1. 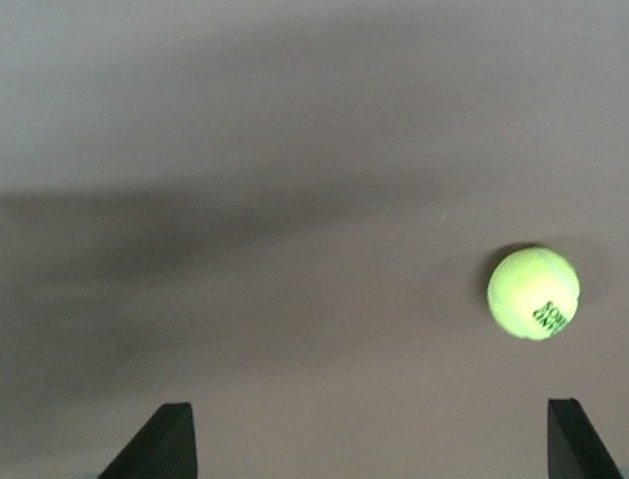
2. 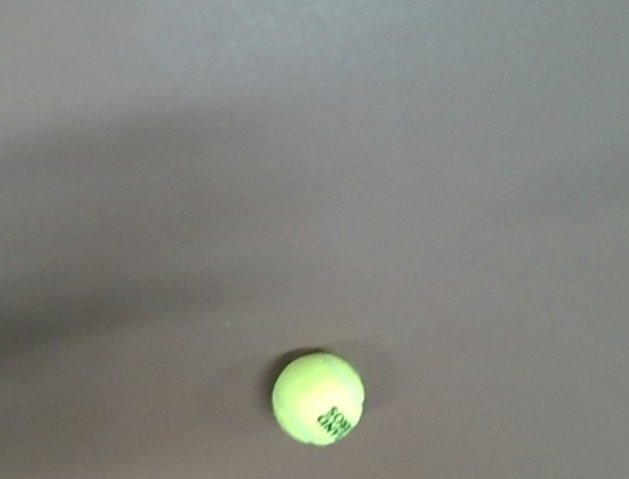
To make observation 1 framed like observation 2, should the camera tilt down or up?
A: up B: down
A
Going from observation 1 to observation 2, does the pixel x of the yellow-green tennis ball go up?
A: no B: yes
A
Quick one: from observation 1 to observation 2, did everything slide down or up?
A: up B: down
B
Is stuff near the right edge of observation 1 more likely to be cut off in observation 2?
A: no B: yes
A
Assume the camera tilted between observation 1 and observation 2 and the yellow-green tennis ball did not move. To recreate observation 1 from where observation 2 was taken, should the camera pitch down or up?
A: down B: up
A
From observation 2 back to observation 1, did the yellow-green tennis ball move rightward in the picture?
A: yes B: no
A
